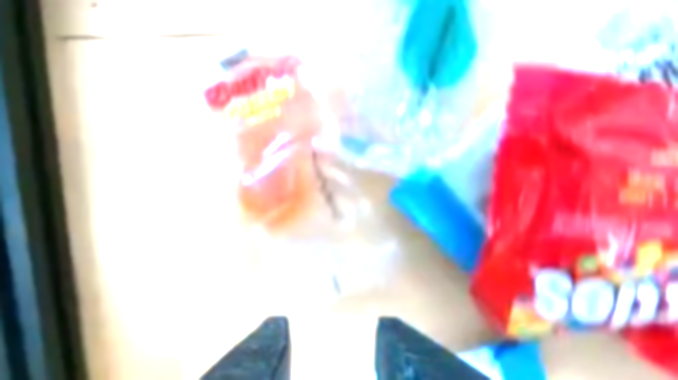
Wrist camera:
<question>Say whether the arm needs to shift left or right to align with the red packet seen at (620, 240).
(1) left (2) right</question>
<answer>2</answer>
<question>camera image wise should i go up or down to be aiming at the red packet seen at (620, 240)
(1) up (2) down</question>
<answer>1</answer>
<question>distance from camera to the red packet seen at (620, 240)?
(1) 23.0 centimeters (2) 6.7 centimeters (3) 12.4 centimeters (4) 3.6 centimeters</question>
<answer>3</answer>
